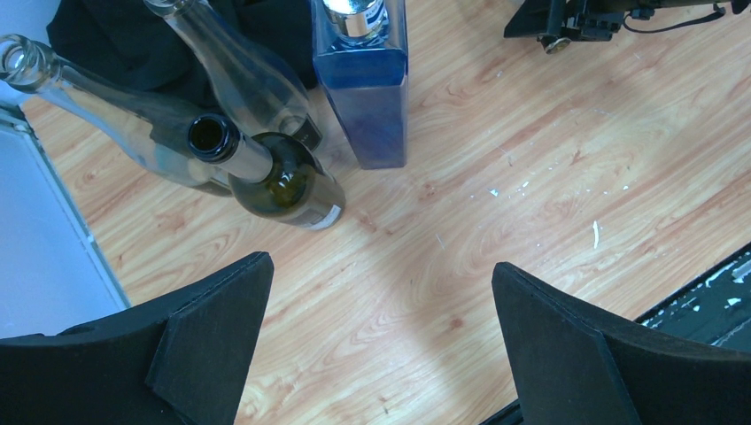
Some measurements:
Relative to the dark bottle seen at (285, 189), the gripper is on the right.
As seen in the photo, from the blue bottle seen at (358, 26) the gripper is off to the right.
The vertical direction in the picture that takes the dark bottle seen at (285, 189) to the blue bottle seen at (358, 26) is up.
